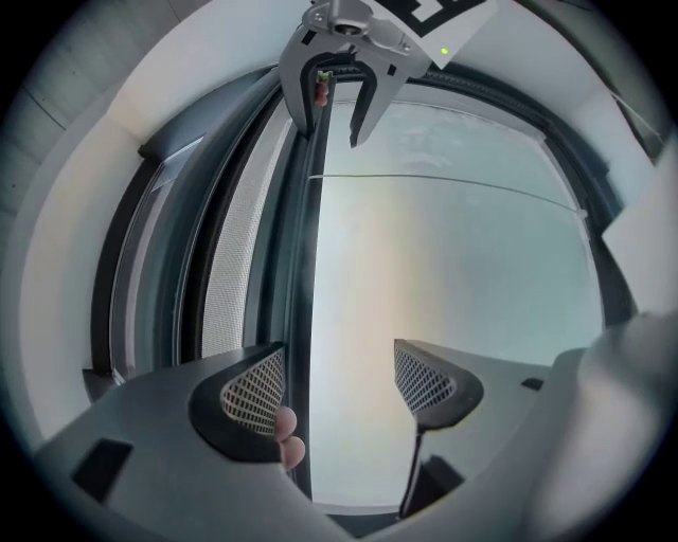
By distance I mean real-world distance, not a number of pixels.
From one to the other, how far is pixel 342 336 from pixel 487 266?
0.642ft

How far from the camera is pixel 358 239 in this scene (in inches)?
7.19

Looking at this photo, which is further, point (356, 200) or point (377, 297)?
point (356, 200)

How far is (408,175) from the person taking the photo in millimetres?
203

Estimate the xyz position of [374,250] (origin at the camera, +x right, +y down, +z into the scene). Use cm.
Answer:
(3.9, -2.1, 17.7)

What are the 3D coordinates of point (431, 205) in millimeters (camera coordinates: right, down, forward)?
(121, -83, 186)

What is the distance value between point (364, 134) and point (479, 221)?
18.4 centimetres

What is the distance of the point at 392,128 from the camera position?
0.774ft

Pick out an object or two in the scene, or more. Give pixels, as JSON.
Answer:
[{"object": "bar", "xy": [300, 265]}]

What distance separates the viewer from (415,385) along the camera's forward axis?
0.219ft

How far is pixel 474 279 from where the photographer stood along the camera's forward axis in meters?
0.157

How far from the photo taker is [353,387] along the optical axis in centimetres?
14.0

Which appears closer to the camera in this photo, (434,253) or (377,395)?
(377,395)

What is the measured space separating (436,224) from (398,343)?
15.8 centimetres

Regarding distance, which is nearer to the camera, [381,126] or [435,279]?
[435,279]

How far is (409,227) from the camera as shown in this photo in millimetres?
181

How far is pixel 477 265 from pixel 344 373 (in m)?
0.197

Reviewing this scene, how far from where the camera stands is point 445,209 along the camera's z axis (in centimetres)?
18.3
